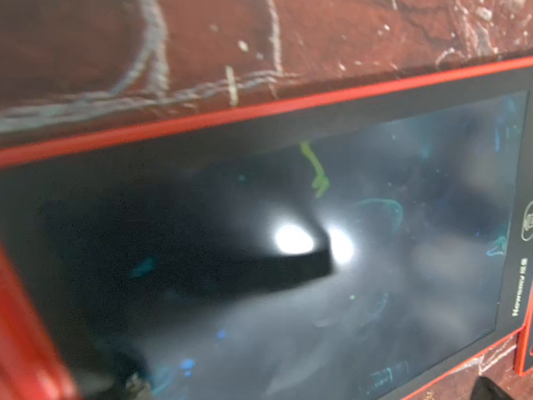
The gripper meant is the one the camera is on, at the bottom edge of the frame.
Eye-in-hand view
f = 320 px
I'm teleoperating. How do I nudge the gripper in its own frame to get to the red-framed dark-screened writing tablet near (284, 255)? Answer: left: 9 millimeters, then up: 27 millimeters, then forward: 27 millimeters
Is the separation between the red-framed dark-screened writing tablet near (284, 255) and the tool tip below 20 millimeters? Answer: no
